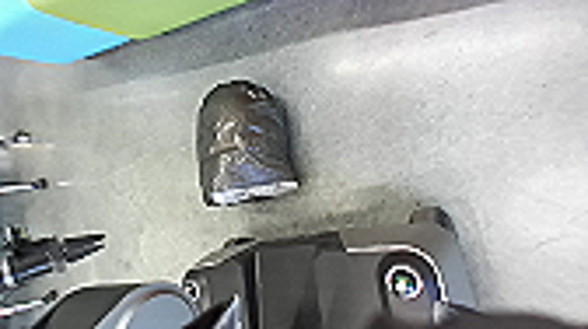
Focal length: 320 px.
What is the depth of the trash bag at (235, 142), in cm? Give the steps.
True size ≈ 24.1 cm
Opposite edges: (199, 148), (289, 134)
Size in the image = √((289 − 199)² + (148 − 134)²) = 91 px
Distance from the camera = focal length × true size / size in the image = 320 × 24.1 / 91 = 84.7 cm
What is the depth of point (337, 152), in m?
0.869
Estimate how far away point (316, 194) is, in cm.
90.9
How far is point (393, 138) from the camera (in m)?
0.790
